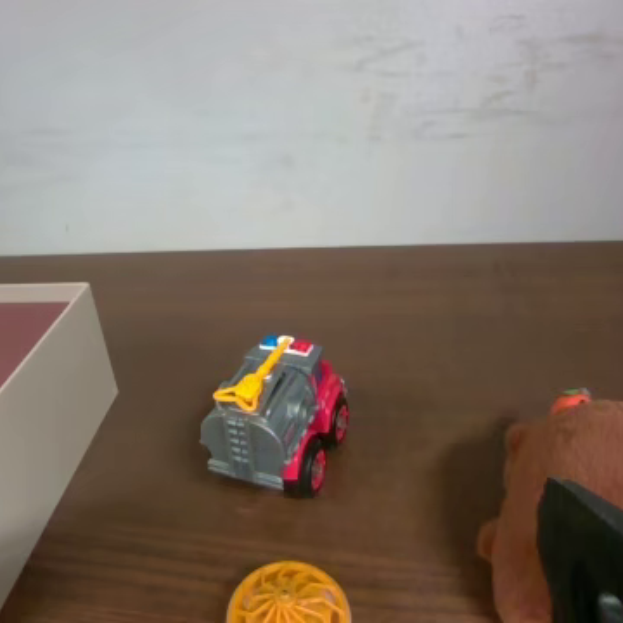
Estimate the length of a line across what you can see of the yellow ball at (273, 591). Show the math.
Real span ≈ 4.7 cm
Opposite edges: (234, 591), (343, 591)
Span in pixels = 343 - 234 = 109 px
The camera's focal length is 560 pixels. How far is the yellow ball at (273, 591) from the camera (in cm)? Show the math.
Distance from the camera = focal length · real span / span in pixels = 560 · 4.7 / 109 = 24.1 cm
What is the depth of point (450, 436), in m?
0.345
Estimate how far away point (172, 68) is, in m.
0.564
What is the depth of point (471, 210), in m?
0.580
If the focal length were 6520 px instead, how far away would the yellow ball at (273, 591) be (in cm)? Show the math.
Distance from the camera = focal length · real span / span in pixels = 6520 · 4.7 / 109 = 281.1 cm
